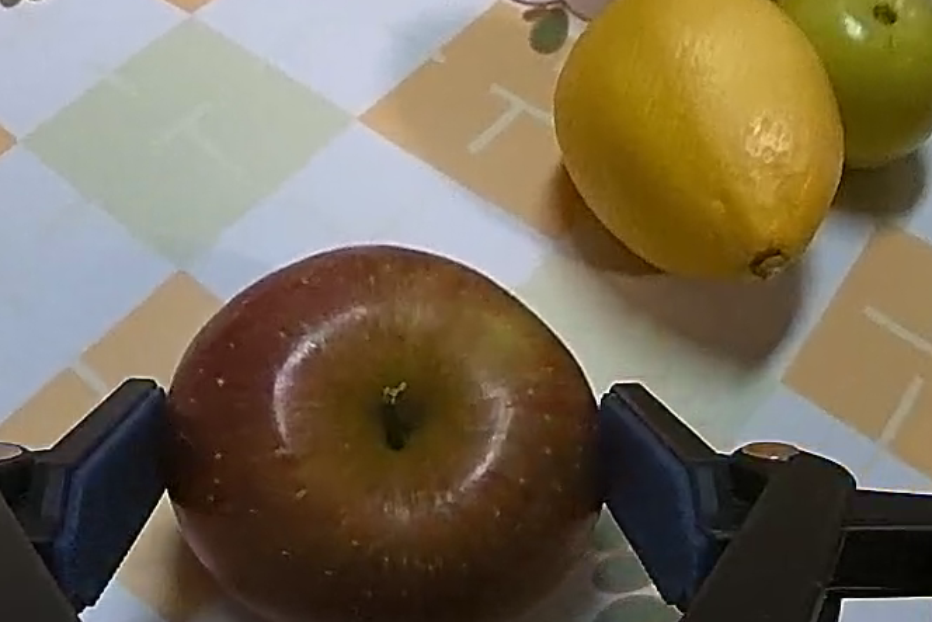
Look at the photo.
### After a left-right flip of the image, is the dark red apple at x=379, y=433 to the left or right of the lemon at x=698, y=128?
Right

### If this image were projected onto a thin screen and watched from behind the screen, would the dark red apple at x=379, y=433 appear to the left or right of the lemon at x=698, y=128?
Right

